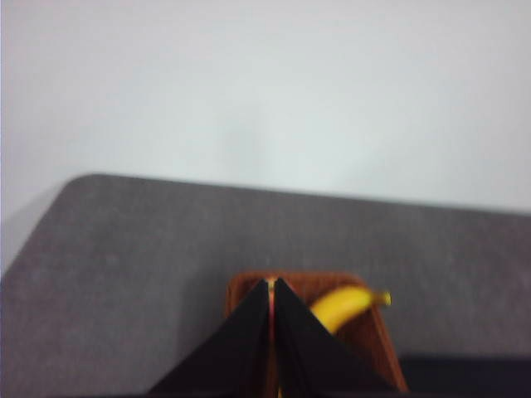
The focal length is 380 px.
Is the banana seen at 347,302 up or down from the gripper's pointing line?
down

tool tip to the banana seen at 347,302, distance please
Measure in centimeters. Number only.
38.9

